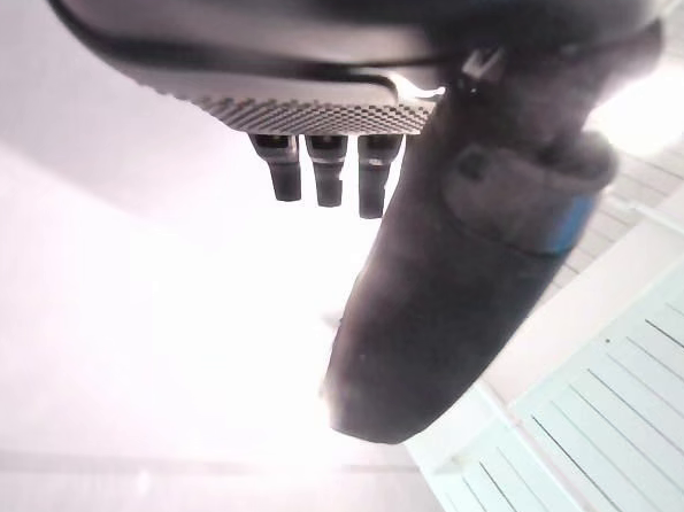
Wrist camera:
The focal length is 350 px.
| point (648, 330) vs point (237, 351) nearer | point (237, 351) |
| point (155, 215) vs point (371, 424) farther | point (155, 215) |
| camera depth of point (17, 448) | 41.5 centimeters |
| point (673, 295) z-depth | 111.6 centimeters |
